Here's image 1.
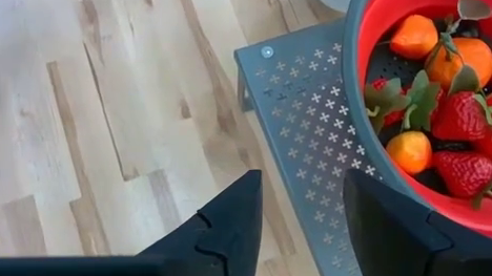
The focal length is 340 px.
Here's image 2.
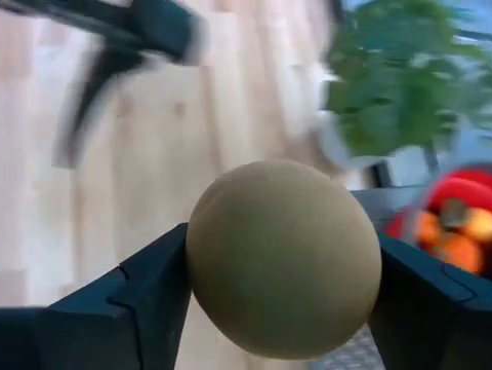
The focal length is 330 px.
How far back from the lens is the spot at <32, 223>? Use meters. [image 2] Roughly 0.345 m from the viewpoint.
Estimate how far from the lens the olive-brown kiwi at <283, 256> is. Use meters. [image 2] That's 0.075 m.
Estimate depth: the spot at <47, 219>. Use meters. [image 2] 0.351 m.
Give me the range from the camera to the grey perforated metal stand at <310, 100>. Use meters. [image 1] Close to 0.250 m.
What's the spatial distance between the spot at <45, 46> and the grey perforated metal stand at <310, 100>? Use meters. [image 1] It comes to 0.317 m.
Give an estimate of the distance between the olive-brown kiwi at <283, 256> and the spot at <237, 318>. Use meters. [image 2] Around 0.019 m.
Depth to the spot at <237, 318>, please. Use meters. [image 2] Depth: 0.079 m.
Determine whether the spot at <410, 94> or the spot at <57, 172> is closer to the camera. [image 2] The spot at <410, 94>, it seems.
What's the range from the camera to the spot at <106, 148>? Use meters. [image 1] Around 0.379 m.
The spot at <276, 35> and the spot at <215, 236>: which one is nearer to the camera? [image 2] The spot at <215, 236> is in front.
